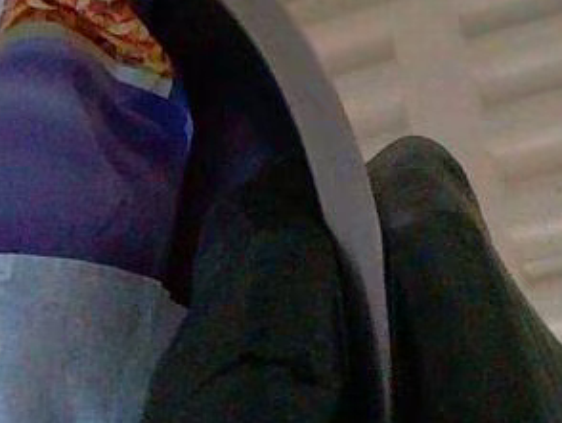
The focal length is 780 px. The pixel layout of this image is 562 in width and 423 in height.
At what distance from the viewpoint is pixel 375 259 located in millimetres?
70

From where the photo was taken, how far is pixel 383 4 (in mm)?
340

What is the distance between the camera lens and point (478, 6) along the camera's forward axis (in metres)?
0.322

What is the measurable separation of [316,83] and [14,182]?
1.65 inches

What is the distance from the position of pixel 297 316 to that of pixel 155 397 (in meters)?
0.013

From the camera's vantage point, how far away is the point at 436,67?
32.2 centimetres

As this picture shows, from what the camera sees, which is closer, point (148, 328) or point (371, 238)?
point (371, 238)

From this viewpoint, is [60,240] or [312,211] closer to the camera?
[312,211]

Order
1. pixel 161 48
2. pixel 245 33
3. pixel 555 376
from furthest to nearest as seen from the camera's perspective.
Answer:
1. pixel 161 48
2. pixel 245 33
3. pixel 555 376

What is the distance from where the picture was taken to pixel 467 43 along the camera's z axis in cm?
32.0

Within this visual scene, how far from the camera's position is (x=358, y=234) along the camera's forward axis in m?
0.071

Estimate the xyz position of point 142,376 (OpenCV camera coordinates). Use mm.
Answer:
(-16, 19, 94)

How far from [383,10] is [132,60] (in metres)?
0.243

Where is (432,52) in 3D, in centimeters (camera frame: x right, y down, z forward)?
(6.4, -6.7, 32.5)

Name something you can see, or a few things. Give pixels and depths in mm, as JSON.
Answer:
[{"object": "purple snack packet", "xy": [58, 173], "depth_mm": 100}]

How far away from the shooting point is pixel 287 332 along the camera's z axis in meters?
0.061

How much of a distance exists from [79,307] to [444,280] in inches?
1.82

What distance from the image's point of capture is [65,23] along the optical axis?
0.374 ft
